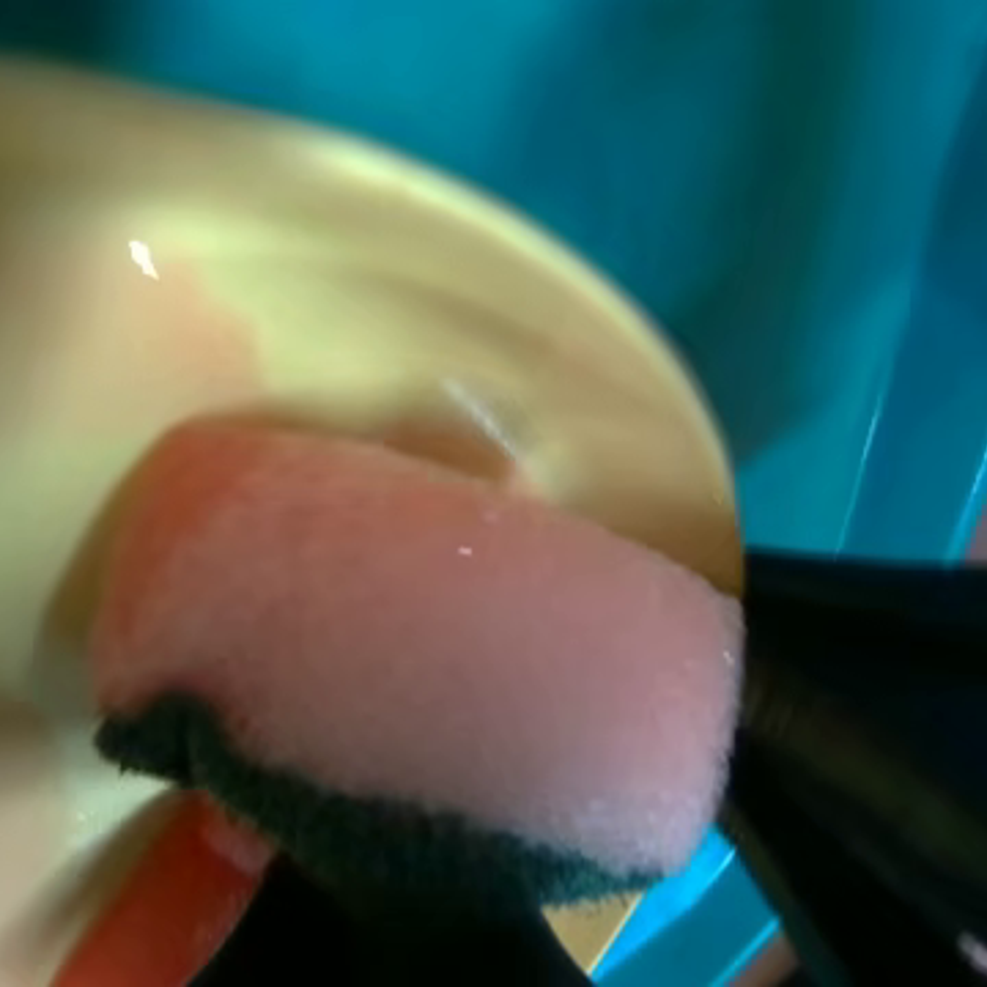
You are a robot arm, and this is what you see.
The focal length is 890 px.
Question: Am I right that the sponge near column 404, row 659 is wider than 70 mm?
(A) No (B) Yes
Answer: A

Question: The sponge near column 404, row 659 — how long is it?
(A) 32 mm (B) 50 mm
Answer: B

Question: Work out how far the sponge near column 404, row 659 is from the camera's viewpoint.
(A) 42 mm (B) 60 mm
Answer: B

